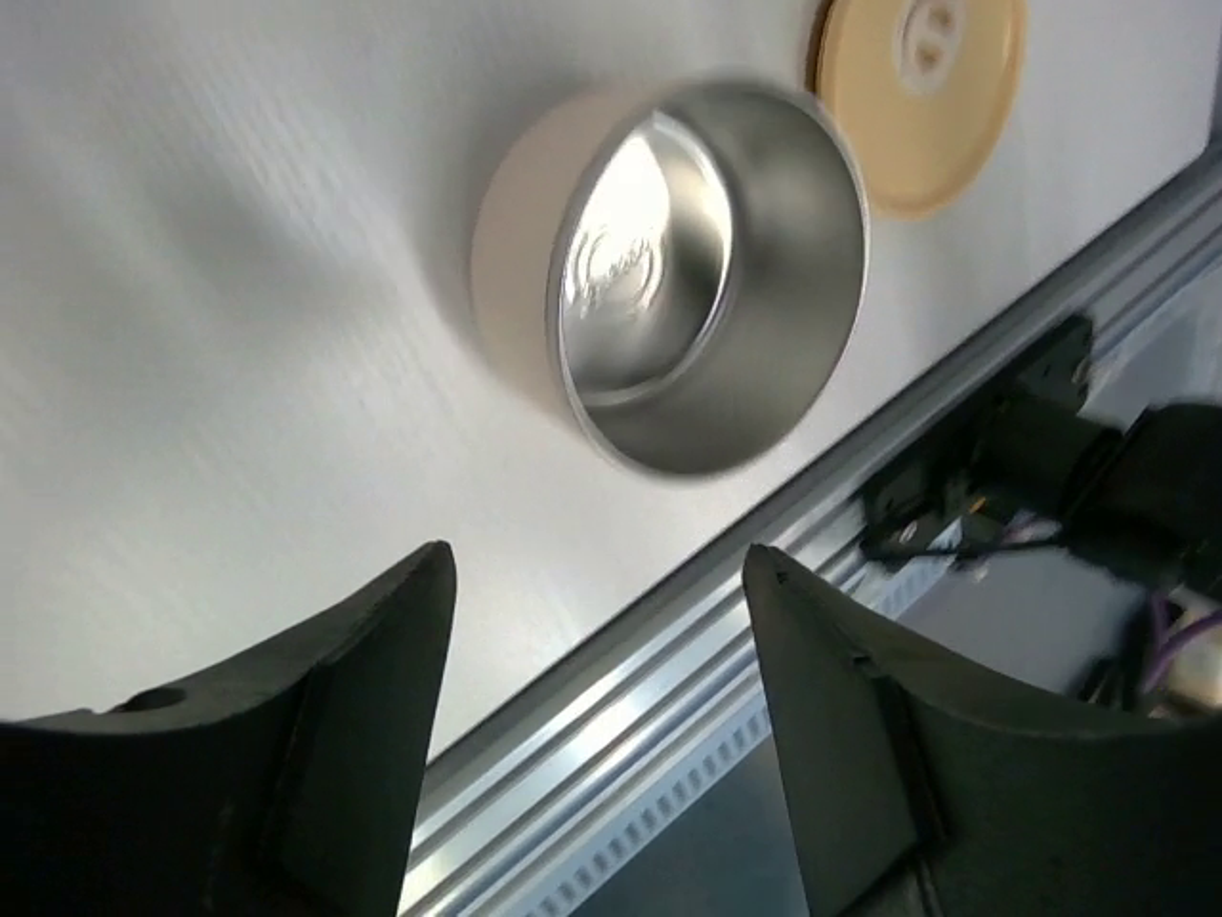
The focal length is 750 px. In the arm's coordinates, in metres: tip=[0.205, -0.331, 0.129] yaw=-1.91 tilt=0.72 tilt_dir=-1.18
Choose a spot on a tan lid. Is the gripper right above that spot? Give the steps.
Tan lid: at (913, 77)
Spot straight below the gripper: (407, 401)
Offset right in the image ≈ 0.210 m
Offset up in the image ≈ 0.104 m
Image right, in the arm's axes = (cos(yaw), sin(yaw)) = (cos(-1.91), sin(-1.91)) = (-0.333, -0.943)
Image up, in the arm's axes = (-sin(yaw), cos(yaw)) = (0.943, -0.333)
Move = offset right × image right + offset up × image up = 0.210 × (-0.333, -0.943) + 0.104 × (0.943, -0.333) = (0.028, -0.233) m
Goal = tip + move = (0.205, -0.331) + (0.028, -0.233) = (0.233, -0.564) m
Distance to move = √(0.028² + (-0.233)²) = 0.235 m
Lined up (within 0.02 m)? 0.235 ≥ 0.02, so no
